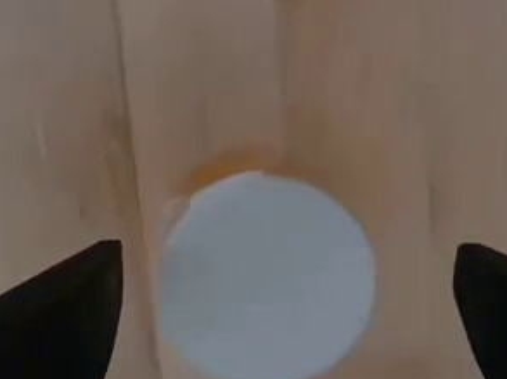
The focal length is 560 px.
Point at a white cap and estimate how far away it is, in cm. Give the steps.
Location: (267, 277)
Edge pixels: (169, 227), (359, 338)
Size in pixels = sqrt((359 - 169)^2 + (338 - 227)^2) = 220 px
Physical size ≈ 4.8 cm
Depth = focal length * physical size / size in pixels = 560 * 4.8 / 220 = 12.2 cm
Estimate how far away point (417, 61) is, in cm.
18.2
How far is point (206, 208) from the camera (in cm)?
11.4
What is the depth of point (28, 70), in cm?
16.8
